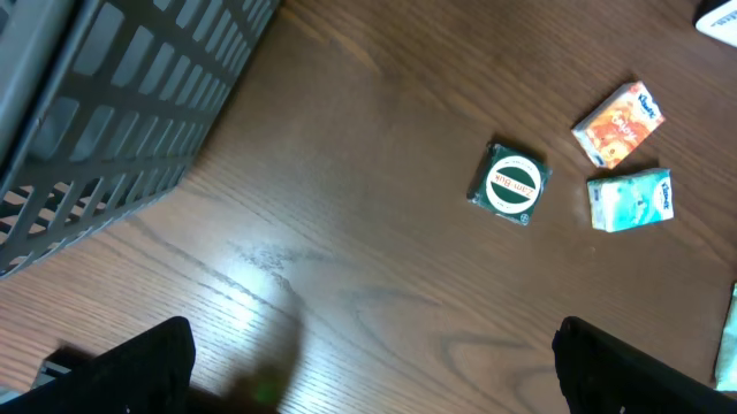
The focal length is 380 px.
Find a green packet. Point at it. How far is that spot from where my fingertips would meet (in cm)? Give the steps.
Where the fingertips would meet: at (367, 340), depth: about 9.5 cm
Green packet: at (630, 199), depth: about 36.7 cm
Forward = object depth - fingertip depth = 36.7 - 9.5 = 27.2 cm
Right of the fingertips: about 25.8 cm
Down from the fingertips: about -4.2 cm
Total distance = sqrt(forward^2 + right^2 + down^2) = sqrt(27.2^2 + 25.8^2 + (-4.2)^2) = 37.7 cm
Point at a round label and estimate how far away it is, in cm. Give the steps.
Position in the image: (513, 178)
Opposite edges: (513, 155), (513, 213)
Size in the image = 213 - 155 = 58 px
Real size: about 5.6 cm
Distance = focal length * real size / size in the image = 380 * 5.6 / 58 = 36.7 cm
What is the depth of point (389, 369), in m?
0.404
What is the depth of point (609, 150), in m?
0.365
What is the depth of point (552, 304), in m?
0.411
